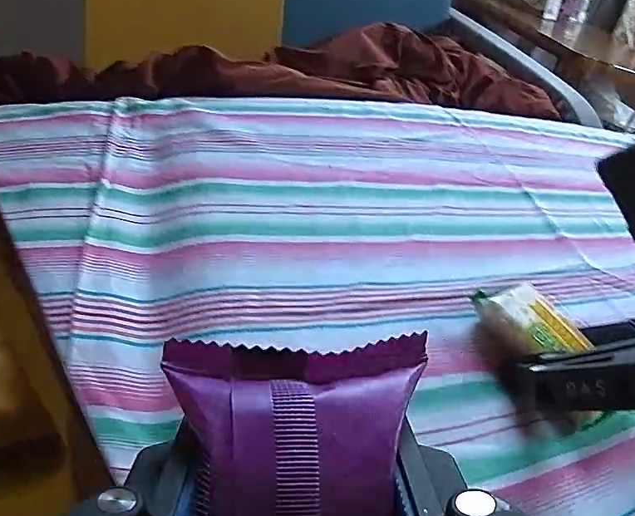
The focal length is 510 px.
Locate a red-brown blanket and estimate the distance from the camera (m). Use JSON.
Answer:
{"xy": [214, 71], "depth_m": 0.474}

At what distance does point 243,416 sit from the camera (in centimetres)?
8.7

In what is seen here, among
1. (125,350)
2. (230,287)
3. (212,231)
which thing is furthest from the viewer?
(212,231)

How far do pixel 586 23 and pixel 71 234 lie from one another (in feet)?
5.64

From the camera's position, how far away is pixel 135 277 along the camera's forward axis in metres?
0.28

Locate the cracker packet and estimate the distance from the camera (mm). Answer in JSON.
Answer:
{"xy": [525, 316], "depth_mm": 279}

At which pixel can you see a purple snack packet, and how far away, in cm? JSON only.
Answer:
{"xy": [297, 436], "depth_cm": 8.6}

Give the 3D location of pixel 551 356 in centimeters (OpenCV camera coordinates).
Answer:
(11.6, 4.8, 23.1)

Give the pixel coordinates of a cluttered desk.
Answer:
(629, 62)

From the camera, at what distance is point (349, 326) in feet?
0.91

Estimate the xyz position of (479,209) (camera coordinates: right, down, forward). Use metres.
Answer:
(0.133, -0.040, 0.403)

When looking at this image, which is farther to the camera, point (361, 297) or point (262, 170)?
point (262, 170)

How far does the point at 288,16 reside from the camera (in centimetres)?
92.4

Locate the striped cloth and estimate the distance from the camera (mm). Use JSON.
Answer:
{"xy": [297, 203], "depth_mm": 359}

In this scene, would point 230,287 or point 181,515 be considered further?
point 230,287

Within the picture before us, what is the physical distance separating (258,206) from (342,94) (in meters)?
0.24

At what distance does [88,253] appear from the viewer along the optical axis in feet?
0.93

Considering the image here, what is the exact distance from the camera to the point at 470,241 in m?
0.36

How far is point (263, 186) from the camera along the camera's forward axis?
1.202 ft

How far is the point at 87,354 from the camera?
0.23 m

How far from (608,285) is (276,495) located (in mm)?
367
